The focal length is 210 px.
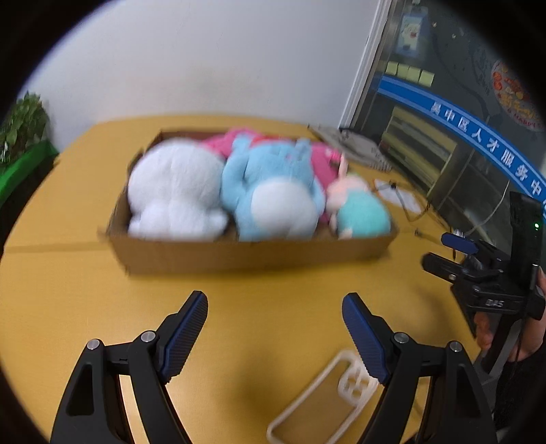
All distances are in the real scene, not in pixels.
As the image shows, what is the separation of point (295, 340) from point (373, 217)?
215 mm

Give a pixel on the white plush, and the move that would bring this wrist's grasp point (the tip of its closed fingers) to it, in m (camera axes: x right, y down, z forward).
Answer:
(176,191), offset (-0.123, -0.090, 0.109)

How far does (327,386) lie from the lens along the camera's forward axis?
206mm

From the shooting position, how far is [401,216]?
542mm

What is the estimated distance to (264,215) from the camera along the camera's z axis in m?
0.271

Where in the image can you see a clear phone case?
(324,400)

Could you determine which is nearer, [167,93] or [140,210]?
[140,210]

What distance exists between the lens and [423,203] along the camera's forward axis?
2.207ft

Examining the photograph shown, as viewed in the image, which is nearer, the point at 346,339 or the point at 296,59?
the point at 346,339

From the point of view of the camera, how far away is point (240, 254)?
255 millimetres

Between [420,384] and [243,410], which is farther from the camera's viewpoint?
[420,384]

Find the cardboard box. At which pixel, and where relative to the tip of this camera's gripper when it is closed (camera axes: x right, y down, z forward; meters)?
[253,251], offset (-0.026, -0.016, 0.125)

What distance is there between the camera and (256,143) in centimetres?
30.6

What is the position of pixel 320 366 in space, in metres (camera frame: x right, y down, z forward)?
(0.057, 0.163, 0.224)

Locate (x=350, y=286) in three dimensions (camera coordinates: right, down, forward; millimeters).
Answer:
(125, 82, 323)

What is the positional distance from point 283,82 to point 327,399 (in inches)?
43.20

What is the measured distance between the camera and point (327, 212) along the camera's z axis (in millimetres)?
368

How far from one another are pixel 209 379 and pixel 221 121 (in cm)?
87.0

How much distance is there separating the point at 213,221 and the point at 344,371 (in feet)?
0.874

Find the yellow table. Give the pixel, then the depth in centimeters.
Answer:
(256, 328), 24.5 centimeters

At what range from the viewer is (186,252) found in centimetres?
22.9
